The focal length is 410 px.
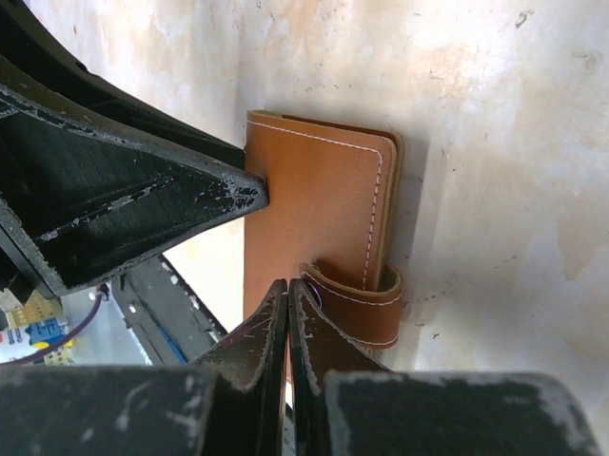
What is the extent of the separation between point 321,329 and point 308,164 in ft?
0.207

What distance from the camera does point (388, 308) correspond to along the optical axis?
12.8 cm

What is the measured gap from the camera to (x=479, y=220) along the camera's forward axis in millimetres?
112

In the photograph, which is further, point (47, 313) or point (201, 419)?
point (47, 313)

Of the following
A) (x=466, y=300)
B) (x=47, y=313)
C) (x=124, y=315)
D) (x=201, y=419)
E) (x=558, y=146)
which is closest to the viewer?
(x=201, y=419)

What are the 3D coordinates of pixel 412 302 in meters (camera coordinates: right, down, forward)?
(0.035, 0.024, 0.135)

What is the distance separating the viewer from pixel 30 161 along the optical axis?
5.02 inches

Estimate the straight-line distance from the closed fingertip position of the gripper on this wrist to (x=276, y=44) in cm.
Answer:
9.6

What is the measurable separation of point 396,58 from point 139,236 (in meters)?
0.106

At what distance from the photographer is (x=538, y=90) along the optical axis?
9.4 centimetres

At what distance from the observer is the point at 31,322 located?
2.376ft

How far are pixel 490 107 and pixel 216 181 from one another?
0.091 meters

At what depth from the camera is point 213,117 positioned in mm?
213

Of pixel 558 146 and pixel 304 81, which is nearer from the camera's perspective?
pixel 558 146

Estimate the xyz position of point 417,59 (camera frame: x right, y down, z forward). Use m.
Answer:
(0.032, -0.048, 0.117)

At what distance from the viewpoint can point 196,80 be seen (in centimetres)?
21.9

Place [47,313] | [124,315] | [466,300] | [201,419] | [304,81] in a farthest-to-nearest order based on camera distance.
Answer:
[47,313], [124,315], [304,81], [466,300], [201,419]

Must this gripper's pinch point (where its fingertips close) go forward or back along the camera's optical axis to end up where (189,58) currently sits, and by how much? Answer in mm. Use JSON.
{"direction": "forward", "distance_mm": 72}

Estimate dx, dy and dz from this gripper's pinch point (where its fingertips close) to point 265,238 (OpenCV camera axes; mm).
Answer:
(-11, -17, 19)

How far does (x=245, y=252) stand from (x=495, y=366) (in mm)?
107

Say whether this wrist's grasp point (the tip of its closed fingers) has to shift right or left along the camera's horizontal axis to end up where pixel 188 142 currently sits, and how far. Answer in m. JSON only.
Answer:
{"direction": "left", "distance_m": 0.043}

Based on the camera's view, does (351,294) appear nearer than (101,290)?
Yes

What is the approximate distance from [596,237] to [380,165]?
55 millimetres

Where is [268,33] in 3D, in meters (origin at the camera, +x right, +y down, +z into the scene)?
(-0.014, -0.078, 0.166)

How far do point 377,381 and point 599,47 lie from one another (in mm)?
90

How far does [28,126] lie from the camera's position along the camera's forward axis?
123 mm

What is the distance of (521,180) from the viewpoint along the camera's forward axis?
0.331 feet
